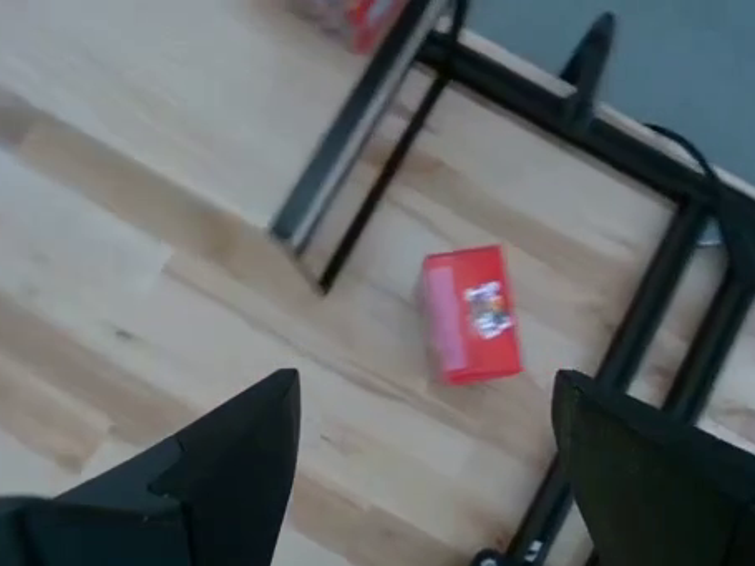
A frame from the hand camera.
<question>Would a rightward sideways sweep of the gripper, in the camera's view, be the direction that could clip the black frame rail near (639, 183)?</question>
<answer>yes</answer>
<question>If you cut the photo in half but wanted to keep the black frame rail near (639, 183), which half would you throw away, right or left?</question>
<answer>left</answer>
